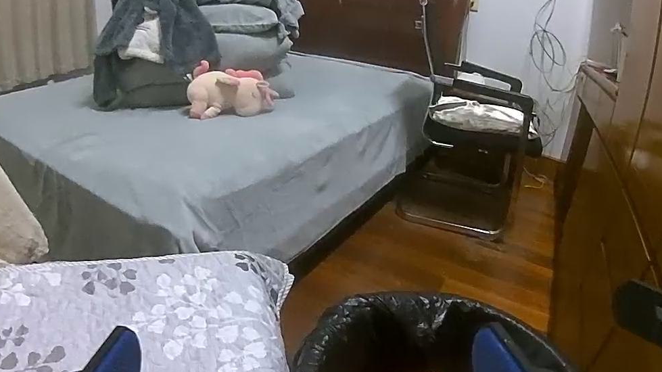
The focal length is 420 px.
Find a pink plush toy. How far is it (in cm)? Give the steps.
Pixel: (214, 94)
Edge pixels: (187, 89), (272, 89)
Size in the image = 272 - 187 = 85 px
Real size ≈ 29.0 cm
Distance = focal length * real size / size in the image = 420 * 29.0 / 85 = 143.3 cm
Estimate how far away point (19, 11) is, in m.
1.859
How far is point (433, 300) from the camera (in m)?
0.500
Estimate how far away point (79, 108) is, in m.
1.481
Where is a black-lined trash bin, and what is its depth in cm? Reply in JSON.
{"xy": [375, 341], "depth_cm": 47.4}
